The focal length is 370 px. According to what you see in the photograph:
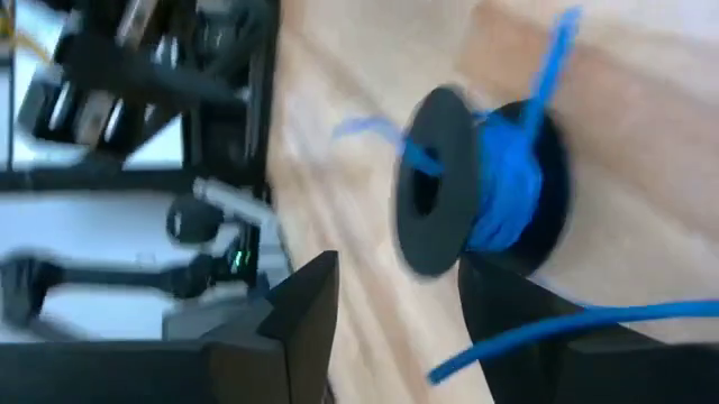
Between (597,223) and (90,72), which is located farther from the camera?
(90,72)

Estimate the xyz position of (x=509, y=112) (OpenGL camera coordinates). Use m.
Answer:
(0.057, 0.036, -0.144)

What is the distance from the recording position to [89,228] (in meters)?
2.542

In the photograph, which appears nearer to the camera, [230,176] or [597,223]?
[597,223]

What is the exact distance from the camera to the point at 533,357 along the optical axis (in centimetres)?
6.5

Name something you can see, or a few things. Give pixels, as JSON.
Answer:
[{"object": "limp wire", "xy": [507, 202]}]

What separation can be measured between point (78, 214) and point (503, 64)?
320.5 cm

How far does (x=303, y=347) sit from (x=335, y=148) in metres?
0.270

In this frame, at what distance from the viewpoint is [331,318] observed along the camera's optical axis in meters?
0.092

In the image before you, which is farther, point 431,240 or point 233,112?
point 233,112

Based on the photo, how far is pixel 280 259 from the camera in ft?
1.749

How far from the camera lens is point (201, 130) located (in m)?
0.567

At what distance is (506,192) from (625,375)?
76 mm

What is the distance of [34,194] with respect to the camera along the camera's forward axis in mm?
480

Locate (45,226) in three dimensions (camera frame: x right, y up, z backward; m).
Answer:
(-2.206, -0.158, -2.463)

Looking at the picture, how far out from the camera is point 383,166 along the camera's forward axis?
24.9 centimetres

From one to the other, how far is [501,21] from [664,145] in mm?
82

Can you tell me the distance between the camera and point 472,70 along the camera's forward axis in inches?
6.60
